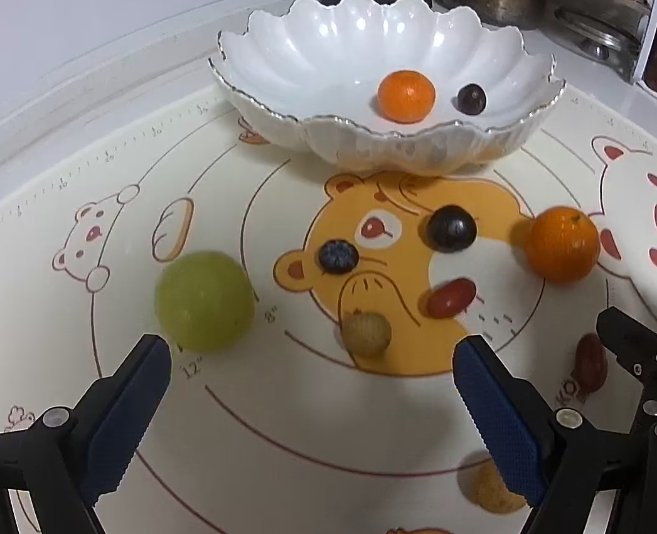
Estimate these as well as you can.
From the camera, how far is the point at 602,234? I need it in cm. 22.9 cm.
Could you estimate how far the point at 610,399 is from the camera? I need it in cm. 16.0 cm.
Give an estimate of the distance between the point at 506,36 and the point at 602,234. I need it in cm. 21.1 cm.
